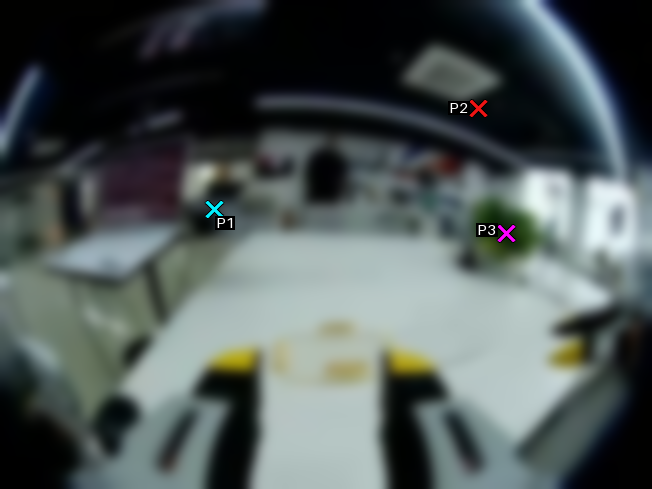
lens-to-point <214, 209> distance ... 4061 millimetres
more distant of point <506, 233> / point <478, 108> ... point <478, 108>
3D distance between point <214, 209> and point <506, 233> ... 4643 millimetres
